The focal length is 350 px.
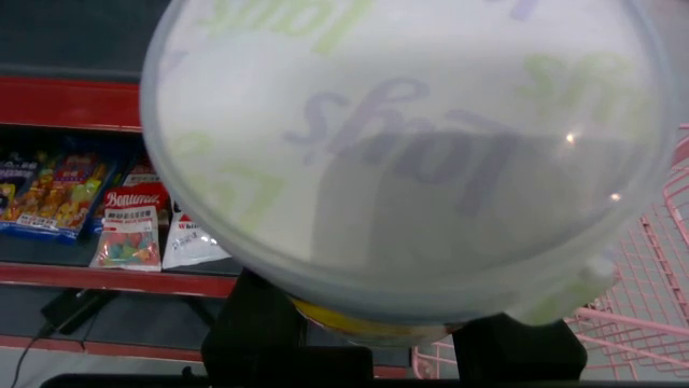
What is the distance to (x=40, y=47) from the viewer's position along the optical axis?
1.036 ft

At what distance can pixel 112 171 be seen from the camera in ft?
2.388

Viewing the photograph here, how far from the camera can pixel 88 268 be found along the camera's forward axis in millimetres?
641

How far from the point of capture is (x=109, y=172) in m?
0.727

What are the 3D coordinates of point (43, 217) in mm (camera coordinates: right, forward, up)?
(-561, 664, -38)

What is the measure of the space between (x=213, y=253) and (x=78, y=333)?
639 millimetres

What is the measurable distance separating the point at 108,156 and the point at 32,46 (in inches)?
19.15

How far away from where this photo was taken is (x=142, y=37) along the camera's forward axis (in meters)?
0.331

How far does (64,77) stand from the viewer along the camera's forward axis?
0.294 meters

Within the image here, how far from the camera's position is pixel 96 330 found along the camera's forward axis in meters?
0.966

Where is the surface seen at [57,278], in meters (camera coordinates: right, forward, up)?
(-0.530, 0.658, -0.153)

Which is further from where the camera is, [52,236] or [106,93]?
[52,236]

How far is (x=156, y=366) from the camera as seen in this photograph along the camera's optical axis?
3.260 feet

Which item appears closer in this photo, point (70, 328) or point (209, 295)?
point (209, 295)

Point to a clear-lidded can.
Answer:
(398, 140)

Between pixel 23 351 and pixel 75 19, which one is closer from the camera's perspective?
pixel 75 19

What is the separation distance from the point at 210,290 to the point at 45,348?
0.690 m

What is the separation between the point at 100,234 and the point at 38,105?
0.442 meters
